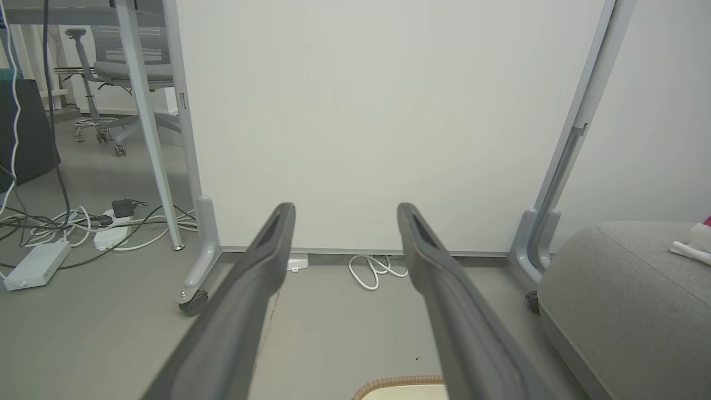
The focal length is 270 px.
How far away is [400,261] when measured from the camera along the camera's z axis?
2.988 ft

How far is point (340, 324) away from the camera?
26.56 inches

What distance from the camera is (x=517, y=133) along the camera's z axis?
27.76 inches

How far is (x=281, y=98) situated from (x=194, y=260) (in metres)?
0.592

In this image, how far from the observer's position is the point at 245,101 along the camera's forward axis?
638 millimetres

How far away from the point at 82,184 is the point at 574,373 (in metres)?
2.043

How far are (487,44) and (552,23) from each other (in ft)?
0.515

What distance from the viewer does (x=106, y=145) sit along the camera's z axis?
1.856m

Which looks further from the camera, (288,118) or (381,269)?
(381,269)

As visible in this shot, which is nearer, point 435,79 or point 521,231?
point 435,79

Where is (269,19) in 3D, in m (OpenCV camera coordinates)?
(-0.183, -0.372, 0.571)

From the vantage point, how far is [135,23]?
65.8 centimetres

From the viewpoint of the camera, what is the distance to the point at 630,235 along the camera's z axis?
48.8 cm

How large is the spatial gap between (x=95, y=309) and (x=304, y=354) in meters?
0.556

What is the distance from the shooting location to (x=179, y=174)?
149.1 cm

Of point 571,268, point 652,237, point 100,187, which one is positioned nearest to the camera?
point 652,237

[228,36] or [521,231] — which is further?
[521,231]

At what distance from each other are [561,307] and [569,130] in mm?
460

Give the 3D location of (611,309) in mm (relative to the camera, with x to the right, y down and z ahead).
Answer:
(446, 204, 451)

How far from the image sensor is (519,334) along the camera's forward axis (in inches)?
26.47

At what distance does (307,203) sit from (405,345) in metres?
0.435

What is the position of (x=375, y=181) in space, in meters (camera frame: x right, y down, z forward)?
(0.055, -0.028, 0.743)

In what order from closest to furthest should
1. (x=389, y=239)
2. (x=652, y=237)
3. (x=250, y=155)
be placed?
(x=652, y=237)
(x=250, y=155)
(x=389, y=239)
